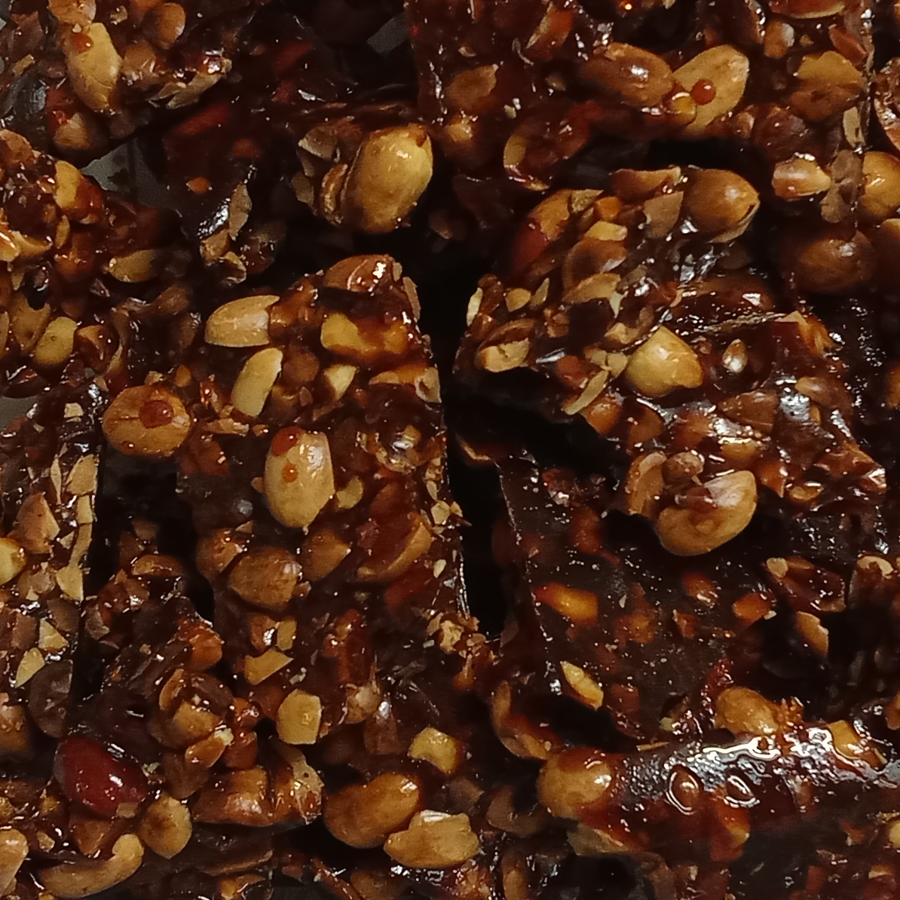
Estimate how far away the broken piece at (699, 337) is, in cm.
21.1
